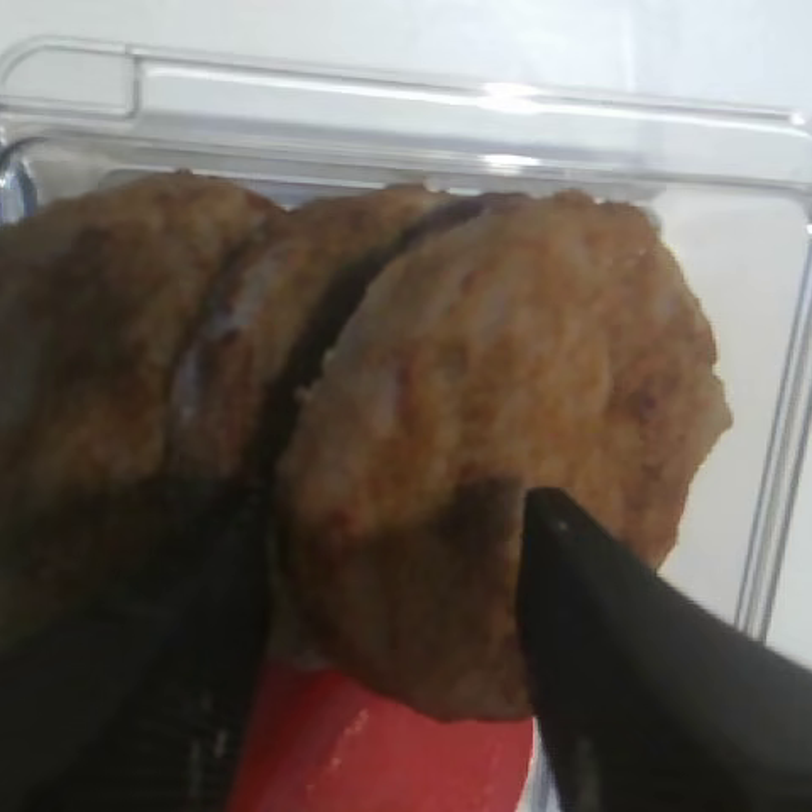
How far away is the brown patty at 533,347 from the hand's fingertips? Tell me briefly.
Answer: I estimate 3.6 cm.
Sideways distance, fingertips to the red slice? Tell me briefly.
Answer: It's 1.3 cm left.
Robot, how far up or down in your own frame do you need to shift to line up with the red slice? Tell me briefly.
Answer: Estimate: 5.5 cm down.
